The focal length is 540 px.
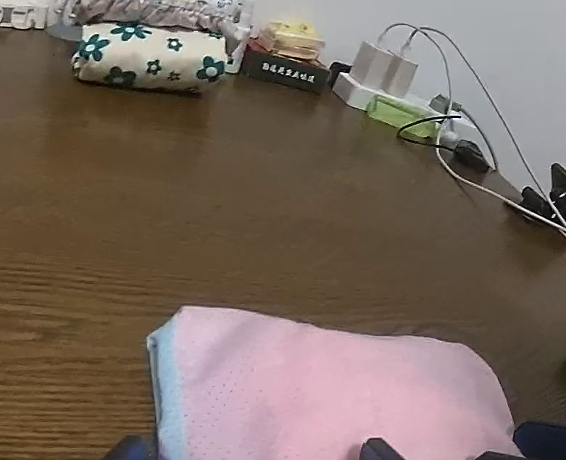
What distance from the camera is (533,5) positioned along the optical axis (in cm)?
81.6

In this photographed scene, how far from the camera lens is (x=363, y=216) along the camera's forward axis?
413 millimetres

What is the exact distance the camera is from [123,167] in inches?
13.76

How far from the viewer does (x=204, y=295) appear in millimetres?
262

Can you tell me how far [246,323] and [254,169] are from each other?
0.22 m

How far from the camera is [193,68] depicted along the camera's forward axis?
18.94 inches

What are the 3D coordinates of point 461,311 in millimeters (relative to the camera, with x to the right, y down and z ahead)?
(118, 51, 340)

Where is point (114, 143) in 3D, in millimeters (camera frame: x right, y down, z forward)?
(-121, -65, 377)

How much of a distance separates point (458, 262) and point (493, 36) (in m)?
0.60

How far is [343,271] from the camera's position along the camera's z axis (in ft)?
1.08

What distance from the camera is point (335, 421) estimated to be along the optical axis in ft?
0.58

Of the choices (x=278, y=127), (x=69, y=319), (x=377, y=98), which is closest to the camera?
(x=69, y=319)

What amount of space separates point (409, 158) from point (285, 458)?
48.6 cm

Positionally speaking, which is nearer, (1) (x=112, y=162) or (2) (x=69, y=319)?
(2) (x=69, y=319)

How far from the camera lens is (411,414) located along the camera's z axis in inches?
7.48

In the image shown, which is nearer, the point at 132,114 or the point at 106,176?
the point at 106,176

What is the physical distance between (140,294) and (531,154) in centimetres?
95.3

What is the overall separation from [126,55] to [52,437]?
375mm

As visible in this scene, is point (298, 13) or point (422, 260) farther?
point (298, 13)

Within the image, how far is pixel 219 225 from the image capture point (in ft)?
1.07

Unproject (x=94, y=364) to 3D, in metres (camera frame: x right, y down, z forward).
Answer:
(-0.075, 0.052, 0.199)

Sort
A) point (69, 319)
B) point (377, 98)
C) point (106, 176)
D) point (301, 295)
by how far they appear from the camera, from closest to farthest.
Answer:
point (69, 319) → point (301, 295) → point (106, 176) → point (377, 98)

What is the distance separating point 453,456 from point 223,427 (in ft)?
0.28
